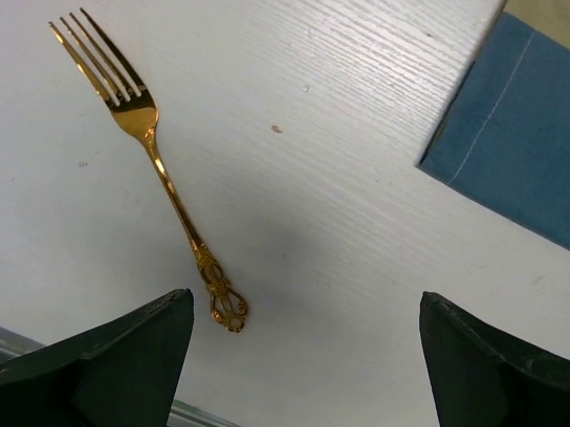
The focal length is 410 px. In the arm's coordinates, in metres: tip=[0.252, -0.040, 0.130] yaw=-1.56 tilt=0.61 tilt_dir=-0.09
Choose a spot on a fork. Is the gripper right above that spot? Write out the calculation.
Fork: pixel (132, 108)
Where the gripper would land: (299, 229)
Gap right in the picture ≈ -0.097 m
Gap up in the picture ≈ 0.075 m
Picture right, in the arm's axes = (cos(yaw), sin(yaw)) = (cos(-1.56), sin(-1.56)) = (0.011, -1.000)
Picture up, in the arm's axes = (-sin(yaw), cos(yaw)) = (1.000, 0.011)
Move = gap right · picture right + gap up · picture up = -0.097 · (0.011, -1.000) + 0.075 · (1.000, 0.011) = (0.074, 0.098) m
New position = tip + move = (0.252, -0.040) + (0.074, 0.098) = (0.326, 0.058) m
Distance to move = √(0.074² + 0.098²) = 0.123 m
Lined up (within 0.02 m)? 0.123 ≥ 0.02, so no
